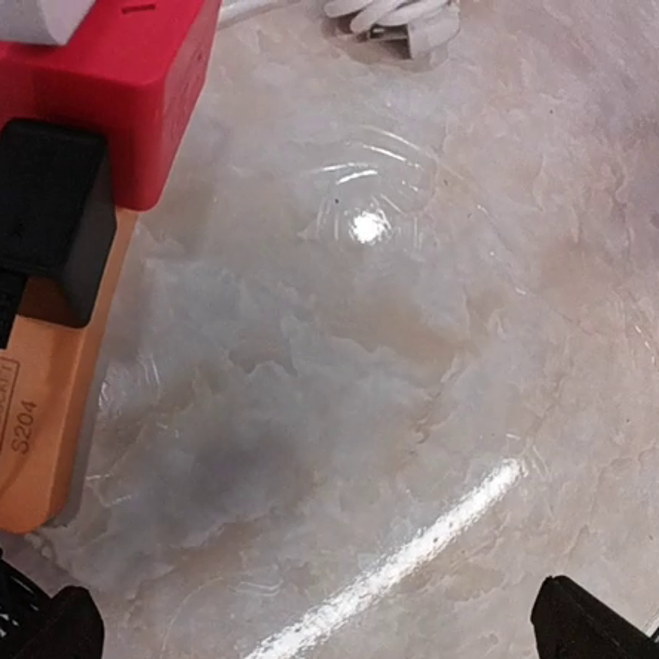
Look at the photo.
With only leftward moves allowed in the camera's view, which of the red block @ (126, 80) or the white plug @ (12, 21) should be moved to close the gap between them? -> the red block
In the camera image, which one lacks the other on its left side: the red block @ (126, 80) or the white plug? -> the white plug
